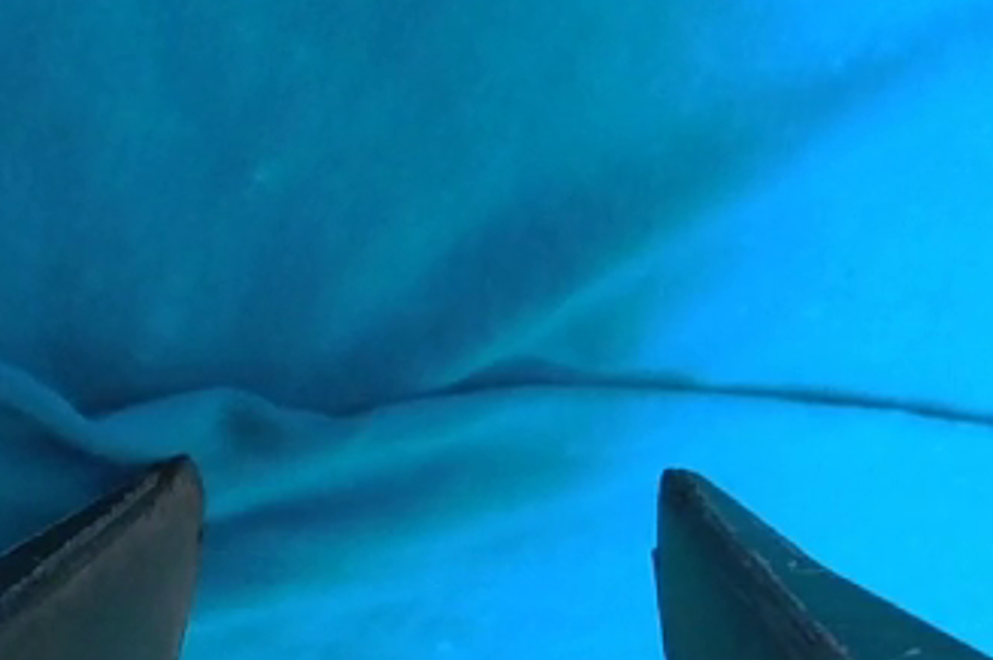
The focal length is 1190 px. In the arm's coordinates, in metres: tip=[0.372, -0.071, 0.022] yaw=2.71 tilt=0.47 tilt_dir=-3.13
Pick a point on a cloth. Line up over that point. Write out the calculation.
Cloth: pixel (440, 77)
Where the gripper would land: (384, 432)
Gap right in the image ≈ 0.010 m
Gap up in the image ≈ 0.048 m
Image right, in the arm's axes = (cos(yaw), sin(yaw)) = (cos(2.71), sin(2.71)) = (-0.908, 0.418)
Image up, in the arm's axes = (-sin(yaw), cos(yaw)) = (-0.418, -0.908)
Move = gap right · image right + gap up · image up = 0.010 · (-0.908, 0.418) + 0.048 · (-0.418, -0.908) = (-0.029, -0.039) m
Goal = tip + move = (0.372, -0.071) + (-0.029, -0.039) = (0.343, -0.110) m
Distance to move = √((-0.029)² + (-0.039)²) = 0.049 m
Already lined up (within 0.02 m)? 0.049 ≥ 0.02, so no
